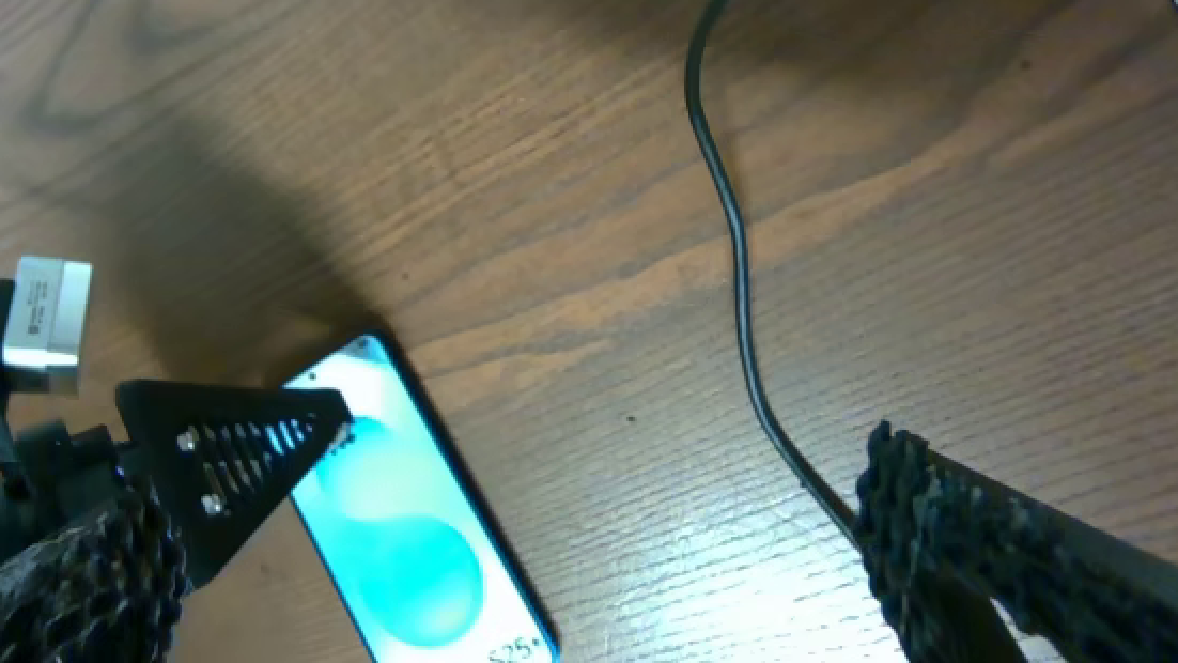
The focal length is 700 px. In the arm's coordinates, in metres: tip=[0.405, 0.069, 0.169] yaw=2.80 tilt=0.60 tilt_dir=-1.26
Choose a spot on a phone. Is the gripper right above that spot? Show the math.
Phone: at (437, 595)
Going straight down, the gripper lands at: (677, 386)
Offset right in the picture ~ -0.098 m
Offset up in the picture ~ -0.092 m
Picture right, in the arm's axes = (cos(yaw), sin(yaw)) = (cos(2.80), sin(2.80)) = (-0.942, 0.335)
Picture up, in the arm's axes = (-sin(yaw), cos(yaw)) = (-0.335, -0.942)
Move = offset right * picture right + offset up * picture up = -0.098 * (-0.942, 0.335) + (-0.092) * (-0.335, -0.942) = (0.123, 0.054) m
New position = tip + move = (0.405, 0.069) + (0.123, 0.054) = (0.528, 0.123) m
Length of the move = sqrt(0.123**2 + 0.054**2) = 0.134 m
Lined up (within 0.02 m)? 0.134 >= 0.02, so no
